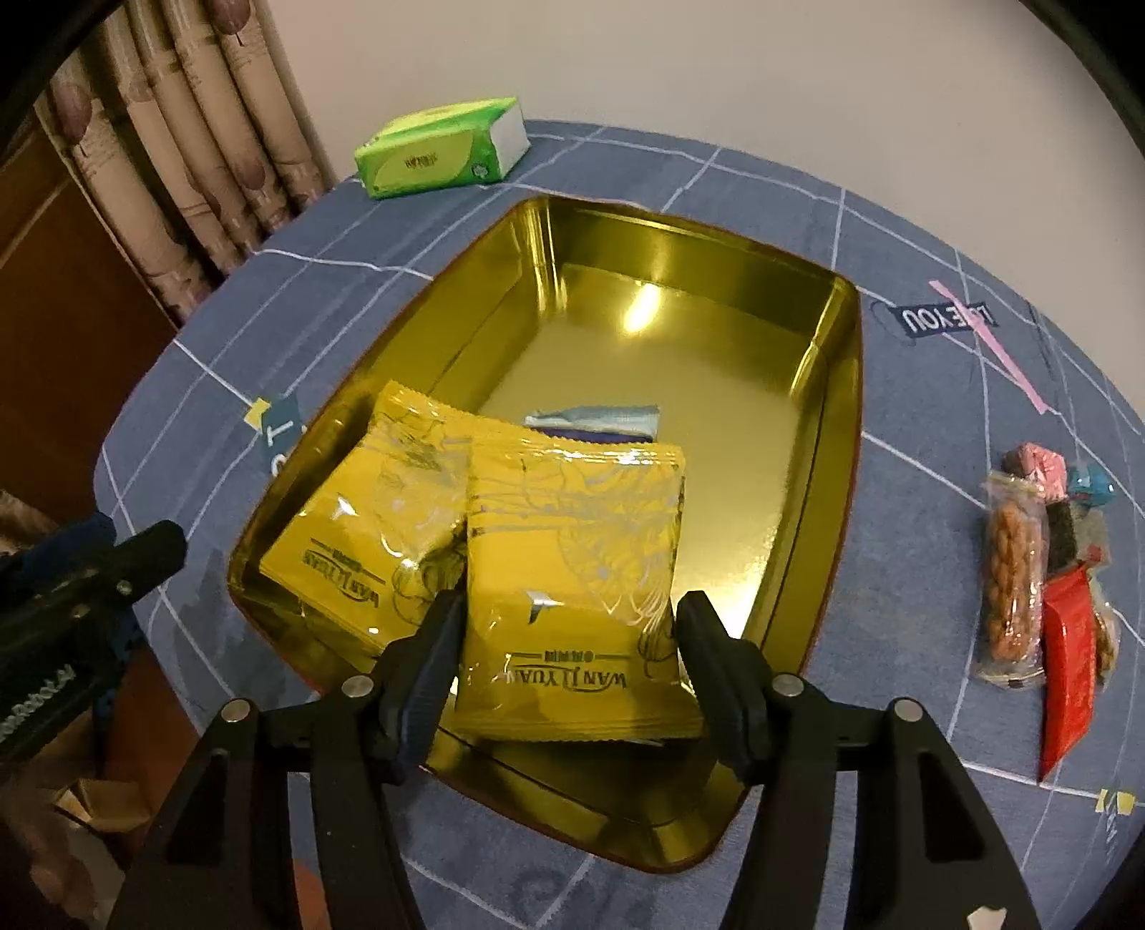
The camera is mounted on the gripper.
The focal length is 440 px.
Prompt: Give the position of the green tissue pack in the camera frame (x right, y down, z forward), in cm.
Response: [-8.9, -27.6, 26.8]

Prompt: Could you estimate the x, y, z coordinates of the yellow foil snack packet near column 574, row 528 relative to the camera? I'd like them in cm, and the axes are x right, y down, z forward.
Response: [0.1, 1.2, 11.9]

